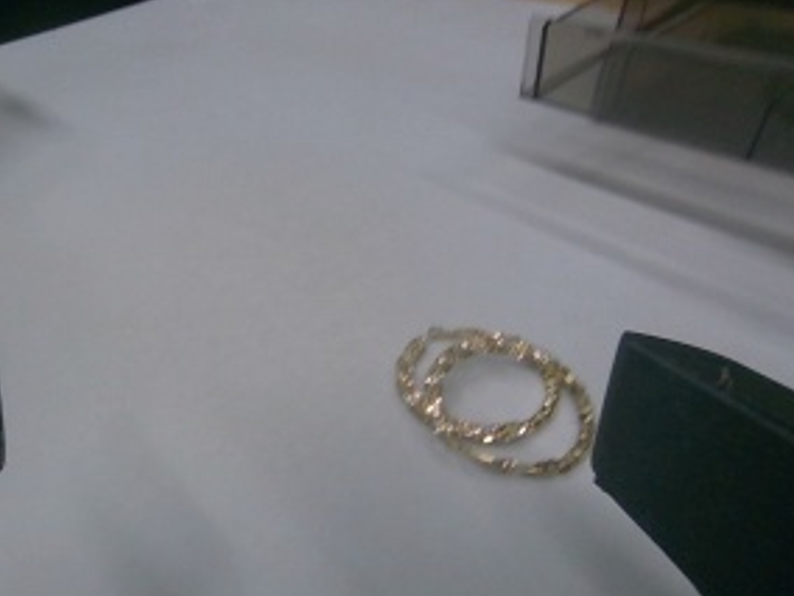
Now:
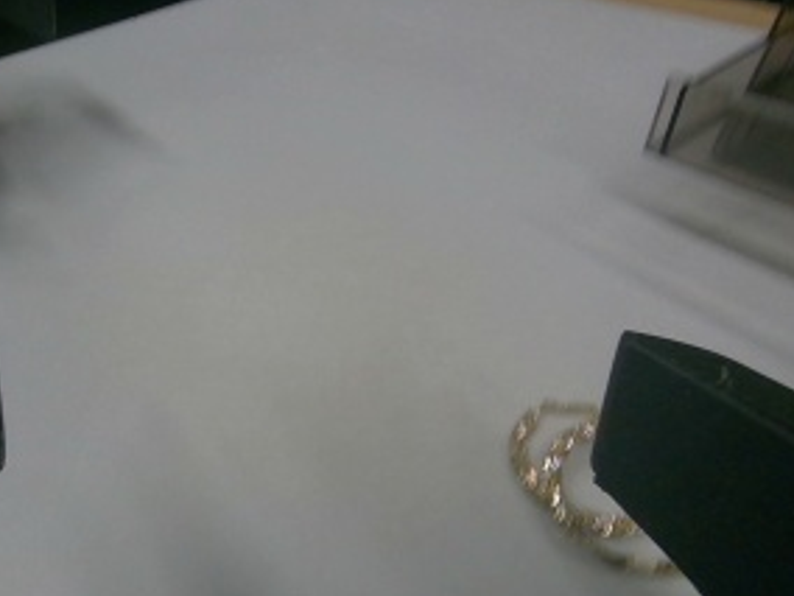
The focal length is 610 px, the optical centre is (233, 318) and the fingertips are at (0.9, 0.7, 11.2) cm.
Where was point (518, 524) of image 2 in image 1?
[400, 440]
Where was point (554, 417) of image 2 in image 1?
[439, 343]
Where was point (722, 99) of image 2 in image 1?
[597, 38]
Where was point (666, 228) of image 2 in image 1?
[552, 175]
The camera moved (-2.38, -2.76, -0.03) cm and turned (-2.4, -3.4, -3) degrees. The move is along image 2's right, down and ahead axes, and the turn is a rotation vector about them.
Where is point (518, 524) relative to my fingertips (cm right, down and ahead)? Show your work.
Same point in image 1: (400, 440)
Lens distortion: small
Corrected for the turn = (400, 440) rotated by (2.4, 3.4, 3) degrees = (432, 425)
Parallax in y = 425 - 524 = -99 px
Pixels from centre = 425 - 318 = 107 px
Depth = (focal length · move down - pixels from centre · move ahead) / parallax = (610 · (-2.76) - 107 · (-0.03)) / (-99) = (-1683.6 - (-3.21)) / (-99) = -1680.39 / (-99) = 17.0 cm
Right of the camera = (x - centre x) · depth / focal length = (518 - 233) · 17.0 / 610 = 7.9 cm
Down from the camera = (y - centre y) · depth / focal length = (524 - 318) · 17.0 / 610 = 5.7 cm
From the fingertips = (right, down, depth) - fingertips = (7.9, 5.7, 17.0) - (0.9, 0.7, 11.2) = (7.0, 5.0, 5.8) cm
Is that point where the fingertips would close? no
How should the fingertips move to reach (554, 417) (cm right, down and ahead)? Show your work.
Same point in image 1: (439, 343)
Lens distortion: small
Corrected for the turn = (439, 343) rotated by (2.4, 3.4, 3) degrees = (479, 330)
Parallax in y = 330 - 417 = -87 px
Pixels from centre = 330 - 318 = 12 px
Depth = (focal length · move down - pixels from centre · move ahead) / parallax = (610 · (-2.76) - 12 · (-0.03)) / (-87) = (-1683.6 - (-0.36)) / (-87) = -1683.24 / (-87) = 19.3 cm
Right of the camera = (x - centre x) · depth / focal length = (554 - 233) · 19.3 / 610 = 10.2 cm
Down from the camera = (y - centre y) · depth / focal length = (417 - 318) · 19.3 / 610 = 3.1 cm
From the fingertips = (right, down, depth) - fingertips = (10.2, 3.1, 19.3) - (0.9, 0.7, 11.2) = (9.3, 2.4, 8.1) cm
Is that point where the fingertips would close? no
